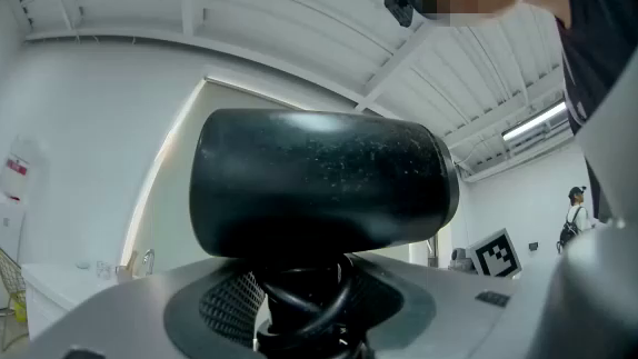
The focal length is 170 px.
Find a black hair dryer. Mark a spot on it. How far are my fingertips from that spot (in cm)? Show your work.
Where the fingertips would meet: pixel (312, 245), depth ~ 11.0 cm
Black hair dryer: pixel (324, 179), depth ~ 7.1 cm
Forward = object depth - fingertip depth = 7.1 - 11.0 = -3.9 cm
Right of the fingertips ~ 0.2 cm
Down from the fingertips ~ -4.9 cm
Total distance = sqrt(forward**2 + right**2 + down**2) = sqrt((-3.9)**2 + 0.2**2 + (-4.9)**2) = 6.3 cm
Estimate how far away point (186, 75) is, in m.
1.266
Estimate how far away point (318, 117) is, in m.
0.084
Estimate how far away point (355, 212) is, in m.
0.073
